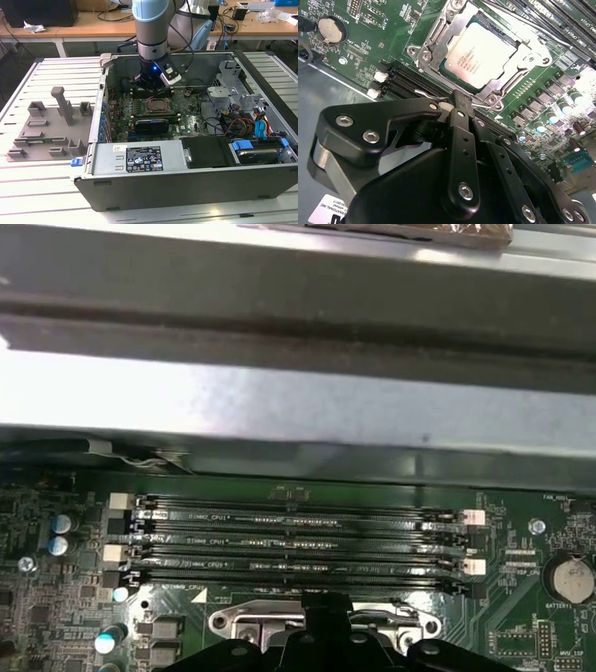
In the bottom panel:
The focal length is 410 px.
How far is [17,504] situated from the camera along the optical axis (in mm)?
178

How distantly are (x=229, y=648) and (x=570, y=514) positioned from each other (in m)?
0.179

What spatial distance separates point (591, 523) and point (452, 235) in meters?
0.172

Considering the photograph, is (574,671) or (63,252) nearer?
(63,252)

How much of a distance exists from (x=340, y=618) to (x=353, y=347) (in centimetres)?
11.0

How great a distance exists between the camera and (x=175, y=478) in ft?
0.606

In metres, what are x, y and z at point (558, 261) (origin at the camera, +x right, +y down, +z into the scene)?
(0.157, -0.112, 0.245)

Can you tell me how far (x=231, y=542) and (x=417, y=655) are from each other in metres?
0.098

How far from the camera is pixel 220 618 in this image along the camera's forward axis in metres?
0.178

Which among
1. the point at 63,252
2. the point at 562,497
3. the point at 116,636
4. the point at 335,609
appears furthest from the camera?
the point at 562,497

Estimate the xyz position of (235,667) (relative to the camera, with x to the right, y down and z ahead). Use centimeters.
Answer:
(-1.5, 5.4, 10.0)

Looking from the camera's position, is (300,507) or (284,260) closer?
(284,260)

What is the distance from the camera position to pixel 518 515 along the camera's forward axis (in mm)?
196

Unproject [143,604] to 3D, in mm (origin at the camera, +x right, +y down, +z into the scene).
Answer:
(-67, 68, 176)

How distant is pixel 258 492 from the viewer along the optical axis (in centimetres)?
18.6

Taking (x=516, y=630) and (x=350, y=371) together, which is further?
(x=516, y=630)

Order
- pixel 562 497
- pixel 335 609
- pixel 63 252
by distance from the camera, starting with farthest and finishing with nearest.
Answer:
pixel 562 497 > pixel 335 609 > pixel 63 252

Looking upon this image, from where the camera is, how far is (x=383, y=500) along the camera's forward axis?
0.190 meters

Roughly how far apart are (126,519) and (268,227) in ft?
0.583

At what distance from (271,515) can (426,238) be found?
0.184 metres

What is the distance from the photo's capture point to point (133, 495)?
0.168m

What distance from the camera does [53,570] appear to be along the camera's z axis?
0.575 ft

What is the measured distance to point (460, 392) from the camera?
0.041 m
